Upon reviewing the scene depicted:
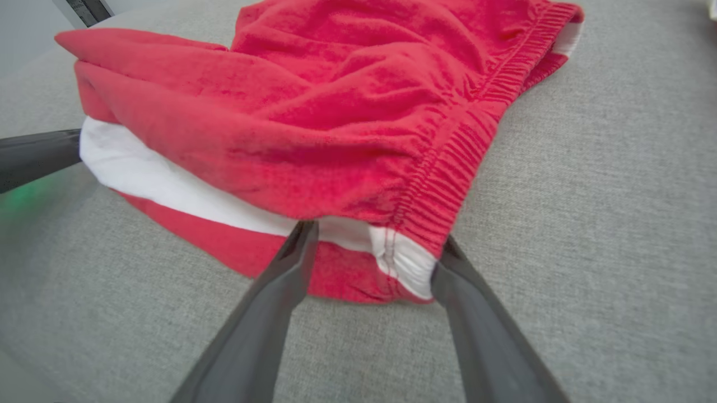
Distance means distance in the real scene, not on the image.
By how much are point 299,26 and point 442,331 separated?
0.179m

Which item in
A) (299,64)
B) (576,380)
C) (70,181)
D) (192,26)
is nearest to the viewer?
(576,380)

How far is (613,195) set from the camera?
11.9 centimetres

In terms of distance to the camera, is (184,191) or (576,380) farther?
(184,191)

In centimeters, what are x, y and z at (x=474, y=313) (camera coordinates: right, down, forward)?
(2.9, 2.8, 6.9)

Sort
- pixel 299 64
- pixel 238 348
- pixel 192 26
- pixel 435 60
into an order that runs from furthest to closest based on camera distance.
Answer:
pixel 192 26 > pixel 299 64 > pixel 435 60 > pixel 238 348

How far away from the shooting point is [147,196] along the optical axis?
0.488 ft

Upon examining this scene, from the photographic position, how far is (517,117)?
0.494 ft

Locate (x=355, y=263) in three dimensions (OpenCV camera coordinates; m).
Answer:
(-0.001, 0.025, 0.110)

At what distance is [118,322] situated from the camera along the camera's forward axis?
134 mm

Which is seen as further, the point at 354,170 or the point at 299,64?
the point at 299,64

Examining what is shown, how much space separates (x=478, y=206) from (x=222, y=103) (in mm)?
132

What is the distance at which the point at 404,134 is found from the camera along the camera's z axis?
0.301ft

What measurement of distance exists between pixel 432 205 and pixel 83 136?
0.687ft

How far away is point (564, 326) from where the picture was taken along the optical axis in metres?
0.098

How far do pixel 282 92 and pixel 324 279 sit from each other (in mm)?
93

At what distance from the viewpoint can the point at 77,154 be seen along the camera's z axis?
173mm

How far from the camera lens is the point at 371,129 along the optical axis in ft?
0.303

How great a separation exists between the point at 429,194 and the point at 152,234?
0.152 metres

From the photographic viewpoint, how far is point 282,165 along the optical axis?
100 mm

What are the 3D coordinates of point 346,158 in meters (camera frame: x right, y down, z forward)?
(-0.004, -0.014, 0.093)

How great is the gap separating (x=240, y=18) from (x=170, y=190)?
143 mm

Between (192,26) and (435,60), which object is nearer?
(435,60)
